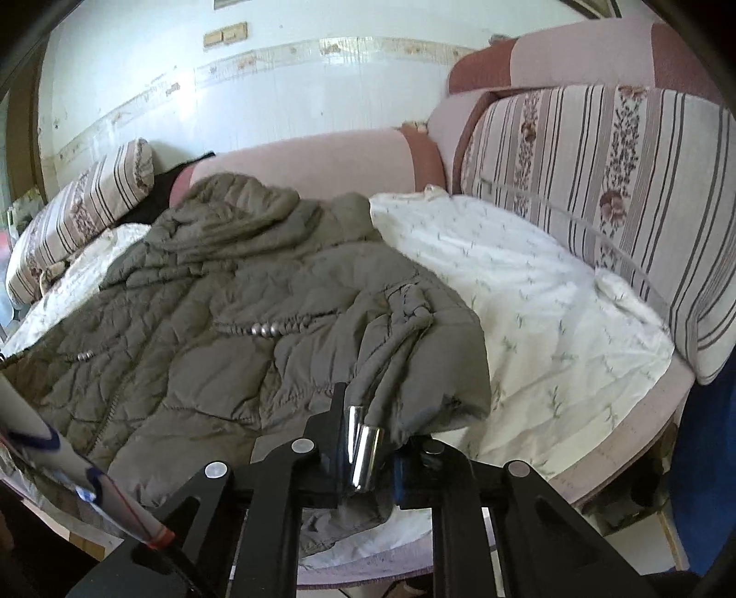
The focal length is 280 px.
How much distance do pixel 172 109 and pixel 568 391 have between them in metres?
1.302

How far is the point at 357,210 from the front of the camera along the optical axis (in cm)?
43.0

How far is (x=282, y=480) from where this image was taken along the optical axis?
0.062 metres

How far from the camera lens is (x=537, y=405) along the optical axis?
0.548 ft

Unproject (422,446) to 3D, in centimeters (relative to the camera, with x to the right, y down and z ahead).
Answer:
(1.8, 4.0, 7.9)

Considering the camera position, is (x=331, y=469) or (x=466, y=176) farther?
(x=466, y=176)

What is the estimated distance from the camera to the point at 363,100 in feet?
2.590

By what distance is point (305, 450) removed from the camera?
7.4 cm

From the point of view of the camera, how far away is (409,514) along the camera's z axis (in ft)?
0.414

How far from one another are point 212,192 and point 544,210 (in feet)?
2.032

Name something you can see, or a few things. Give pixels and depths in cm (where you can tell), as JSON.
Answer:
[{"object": "striped cushions", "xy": [598, 183]}, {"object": "white sheet", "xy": [505, 276], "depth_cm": 33.7}]

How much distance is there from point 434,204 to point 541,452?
0.605 m

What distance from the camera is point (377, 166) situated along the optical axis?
0.680 metres

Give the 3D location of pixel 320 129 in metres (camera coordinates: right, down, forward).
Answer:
(-0.151, -0.668, 0.836)

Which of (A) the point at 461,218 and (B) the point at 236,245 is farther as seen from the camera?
(A) the point at 461,218

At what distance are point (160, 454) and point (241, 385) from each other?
74 millimetres

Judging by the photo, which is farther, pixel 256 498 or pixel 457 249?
pixel 457 249

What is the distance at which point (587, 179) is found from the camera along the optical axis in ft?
0.995
